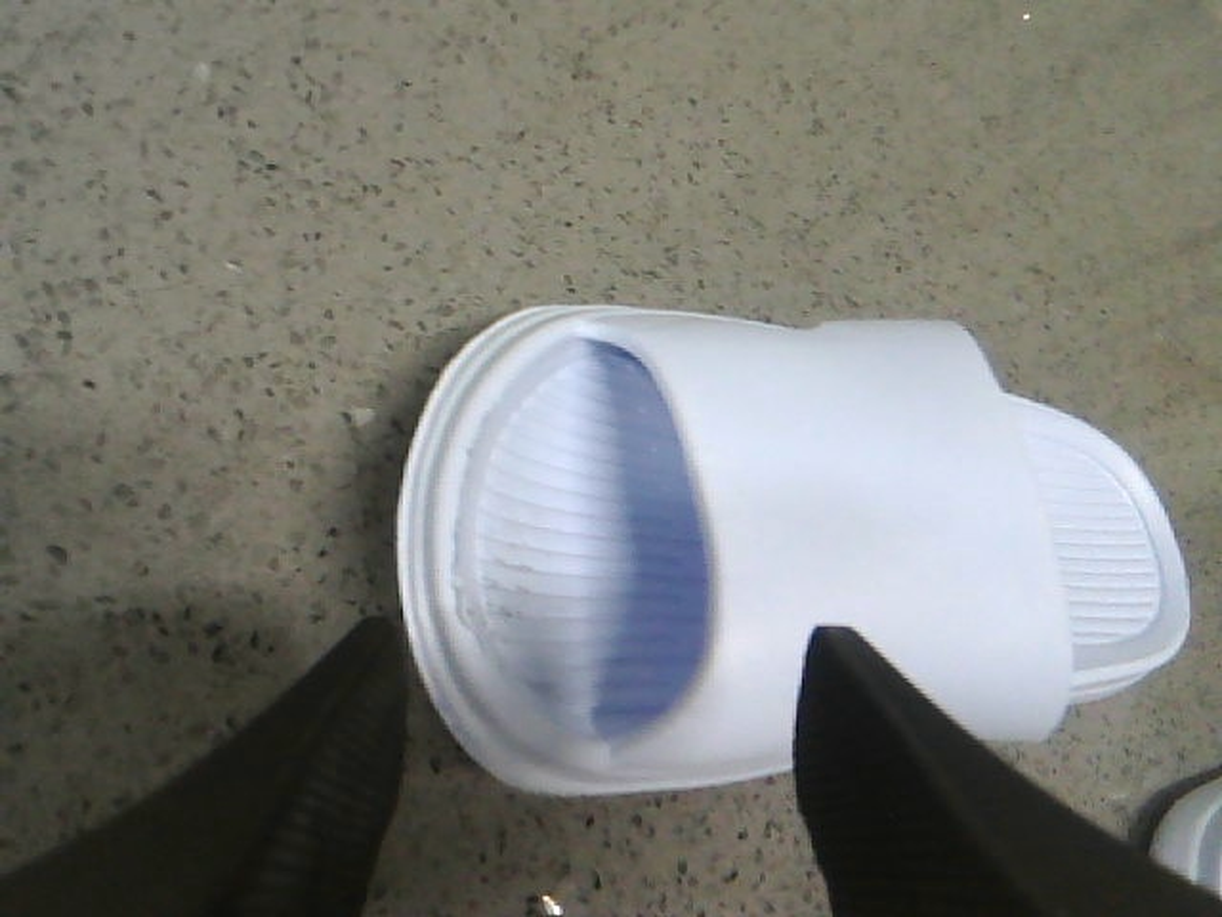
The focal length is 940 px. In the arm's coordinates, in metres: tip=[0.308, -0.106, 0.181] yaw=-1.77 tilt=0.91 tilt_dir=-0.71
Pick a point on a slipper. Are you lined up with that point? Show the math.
Slipper: at (646, 497)
Spot straight below the gripper: (484, 710)
Gap right in the picture: about 0.031 m
Gap up in the picture: about 0.040 m
Picture right, in the arm's axes = (cos(yaw), sin(yaw)) = (cos(-1.77), sin(-1.77)) = (-0.198, -0.980)
Picture up, in the arm's axes = (-sin(yaw), cos(yaw)) = (0.980, -0.198)
Move = gap right * picture right + gap up * picture up = 0.031 * (-0.198, -0.980) + 0.040 * (0.980, -0.198) = (0.033, -0.038) m
Goal = tip + move = (0.308, -0.106) + (0.033, -0.038) = (0.341, -0.144) m
Distance to move = sqrt(0.033^2 + (-0.038)^2) = 0.050 m
Lined up (within 0.02 m)? 0.050 >= 0.02, so no
